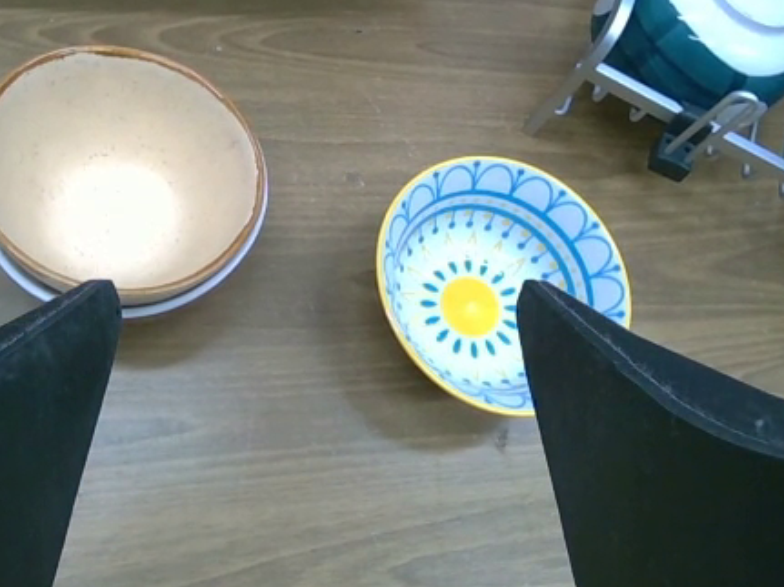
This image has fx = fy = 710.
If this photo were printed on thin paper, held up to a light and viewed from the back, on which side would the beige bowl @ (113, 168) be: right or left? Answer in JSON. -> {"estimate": "right"}
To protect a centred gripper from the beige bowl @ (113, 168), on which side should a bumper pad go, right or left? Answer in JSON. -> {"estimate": "left"}
